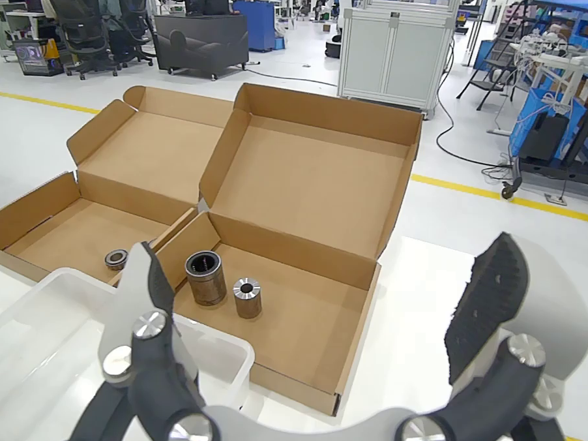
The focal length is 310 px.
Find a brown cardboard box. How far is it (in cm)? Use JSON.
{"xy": [304, 180], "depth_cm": 52.0}
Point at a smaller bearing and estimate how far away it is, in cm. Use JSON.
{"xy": [115, 259], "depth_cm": 51.6}
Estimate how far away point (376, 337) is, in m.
0.439
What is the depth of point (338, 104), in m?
0.491
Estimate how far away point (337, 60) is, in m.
3.344
